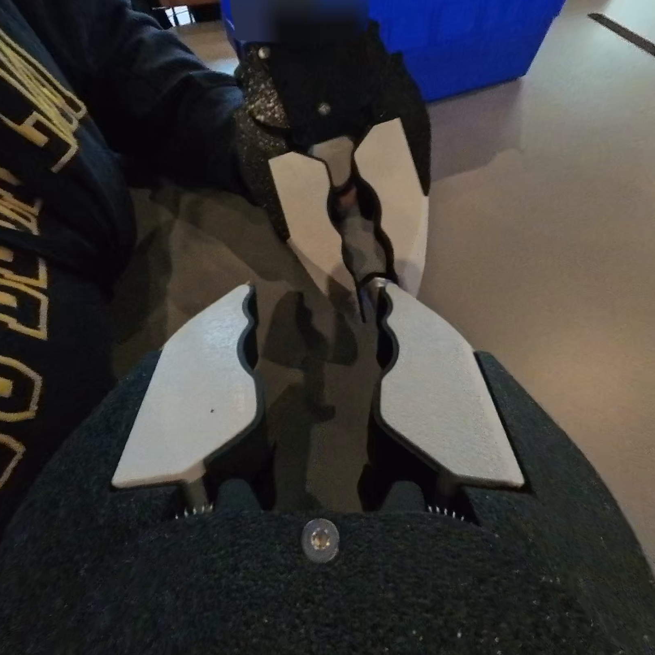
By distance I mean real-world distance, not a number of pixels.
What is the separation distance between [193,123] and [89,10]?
0.107 meters

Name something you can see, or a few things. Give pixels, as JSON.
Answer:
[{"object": "bolt", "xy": [378, 284]}]

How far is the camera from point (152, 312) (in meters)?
0.216

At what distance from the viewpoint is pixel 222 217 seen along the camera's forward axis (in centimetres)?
26.1

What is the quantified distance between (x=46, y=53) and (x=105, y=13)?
87 mm

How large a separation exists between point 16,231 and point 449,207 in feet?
0.863

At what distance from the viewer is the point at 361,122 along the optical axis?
161 millimetres

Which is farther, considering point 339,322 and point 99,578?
point 339,322

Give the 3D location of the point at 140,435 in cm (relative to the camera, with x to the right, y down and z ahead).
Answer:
(-3.9, 2.2, 6.8)

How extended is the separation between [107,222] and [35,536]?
0.192 metres

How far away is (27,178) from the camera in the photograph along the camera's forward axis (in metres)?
0.151

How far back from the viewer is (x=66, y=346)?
13.8 cm

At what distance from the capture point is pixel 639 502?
0.153m

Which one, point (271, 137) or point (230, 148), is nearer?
point (271, 137)

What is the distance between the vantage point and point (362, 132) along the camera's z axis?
0.165 meters

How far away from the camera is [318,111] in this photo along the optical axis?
154mm

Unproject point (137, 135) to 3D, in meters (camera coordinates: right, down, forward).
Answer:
(-0.162, -0.164, 0.267)

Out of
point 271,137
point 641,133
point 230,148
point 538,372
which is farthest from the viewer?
point 641,133
